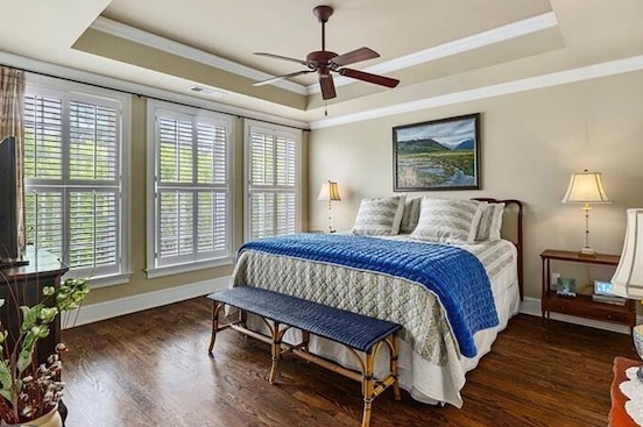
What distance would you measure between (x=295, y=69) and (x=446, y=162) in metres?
2.07

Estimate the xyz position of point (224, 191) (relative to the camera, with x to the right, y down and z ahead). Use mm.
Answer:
(-1233, -289, 4630)

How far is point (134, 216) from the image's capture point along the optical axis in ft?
12.8

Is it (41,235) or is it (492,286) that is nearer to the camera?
(492,286)

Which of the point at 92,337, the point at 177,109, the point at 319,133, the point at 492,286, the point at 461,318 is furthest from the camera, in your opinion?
the point at 319,133

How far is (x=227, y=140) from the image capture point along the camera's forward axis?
4.63m

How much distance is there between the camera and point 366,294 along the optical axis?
237 centimetres

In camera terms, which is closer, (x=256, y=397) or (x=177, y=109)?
(x=256, y=397)

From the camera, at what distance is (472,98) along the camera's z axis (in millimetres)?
3924

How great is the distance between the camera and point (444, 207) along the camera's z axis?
140 inches

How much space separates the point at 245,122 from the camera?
189 inches

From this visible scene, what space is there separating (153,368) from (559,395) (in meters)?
2.68

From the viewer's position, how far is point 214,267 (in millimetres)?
4606

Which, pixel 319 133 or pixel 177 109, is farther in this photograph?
pixel 319 133

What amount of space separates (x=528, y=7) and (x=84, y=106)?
4042 mm

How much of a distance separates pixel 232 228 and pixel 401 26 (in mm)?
3113

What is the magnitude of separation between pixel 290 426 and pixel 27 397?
118 centimetres

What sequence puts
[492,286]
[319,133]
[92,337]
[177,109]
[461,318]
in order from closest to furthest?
[461,318], [492,286], [92,337], [177,109], [319,133]

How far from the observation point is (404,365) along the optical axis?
2.24 meters

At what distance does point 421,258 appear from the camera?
2.35 metres

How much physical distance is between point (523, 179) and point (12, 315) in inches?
162

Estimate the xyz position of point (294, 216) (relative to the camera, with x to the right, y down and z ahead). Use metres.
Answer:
(-0.42, 0.05, 5.60)

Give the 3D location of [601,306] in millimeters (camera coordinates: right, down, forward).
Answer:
(2342, 776, 2917)
